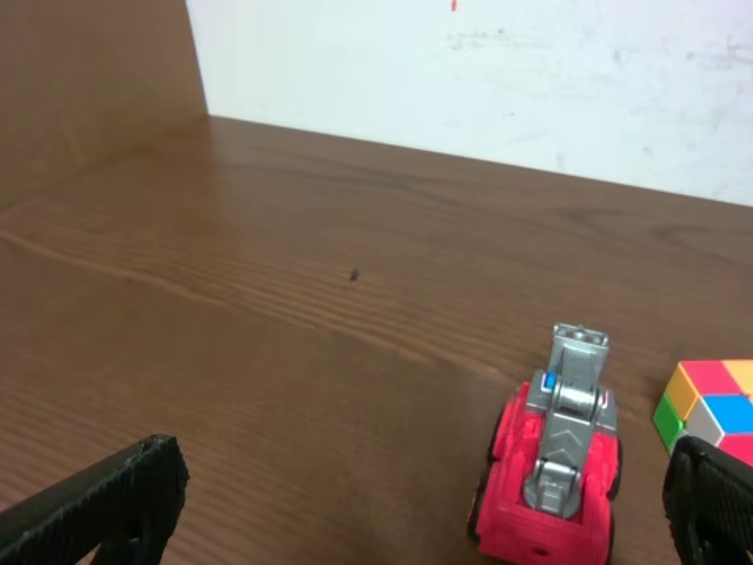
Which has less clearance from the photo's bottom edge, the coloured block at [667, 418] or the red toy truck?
The red toy truck.

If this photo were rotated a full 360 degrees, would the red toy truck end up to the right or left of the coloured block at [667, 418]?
Left.

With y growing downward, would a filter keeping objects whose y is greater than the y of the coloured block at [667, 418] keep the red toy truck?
Yes.

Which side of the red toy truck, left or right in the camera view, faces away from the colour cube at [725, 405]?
Left.

